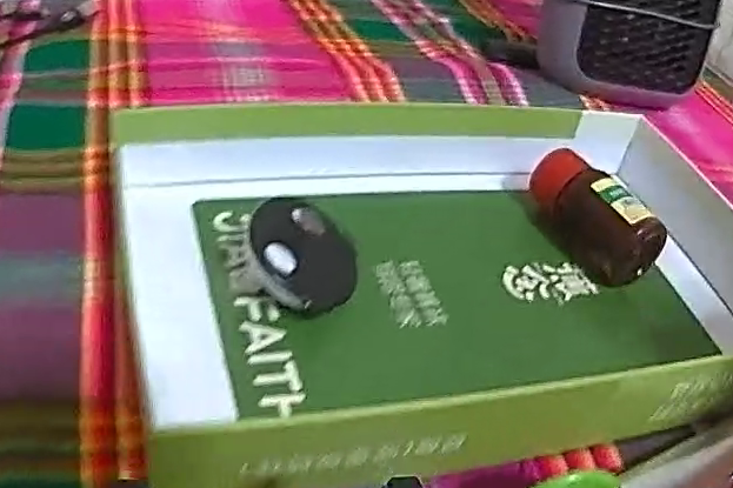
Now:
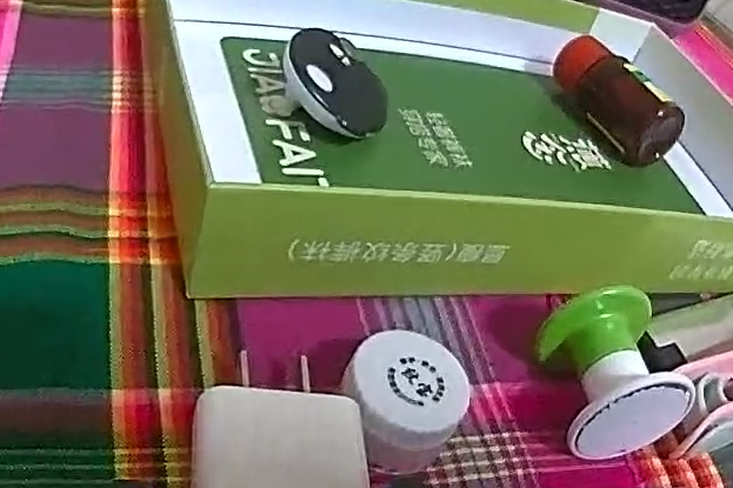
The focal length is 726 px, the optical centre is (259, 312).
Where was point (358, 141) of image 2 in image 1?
[327, 314]
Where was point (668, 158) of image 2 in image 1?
[658, 265]
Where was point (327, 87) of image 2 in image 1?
[289, 267]
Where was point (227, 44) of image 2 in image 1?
[199, 209]
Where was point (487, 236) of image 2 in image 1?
[444, 429]
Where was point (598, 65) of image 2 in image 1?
[573, 184]
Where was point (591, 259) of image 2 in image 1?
[560, 424]
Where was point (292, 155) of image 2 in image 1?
[260, 340]
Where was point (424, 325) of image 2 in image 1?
out of view
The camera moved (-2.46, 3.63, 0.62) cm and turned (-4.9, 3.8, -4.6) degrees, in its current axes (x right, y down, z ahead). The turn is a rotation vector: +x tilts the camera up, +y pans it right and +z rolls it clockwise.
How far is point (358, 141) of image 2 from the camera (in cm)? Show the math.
Match in image 1: (327, 314)
Lens distortion: small
Without the rotation = (327, 314) rotated by (4.9, -3.8, 4.6) degrees = (281, 255)
Shift in y = 255 - 141 = 114 px
Pixels from centre = 255 - 312 = -57 px
Depth = (focal length × move down - pixels from centre × move ahead) / shift = (726 × 3.63 - (-57) × 0.62) / 114 = (2635.38 - (-35.34)) / 114 = 2670.72 / 114 = 23.4 cm
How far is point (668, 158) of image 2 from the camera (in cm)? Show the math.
Match in image 1: (658, 265)
Lens distortion: too large to triangulate
Estimated depth ≈ 27.7 cm
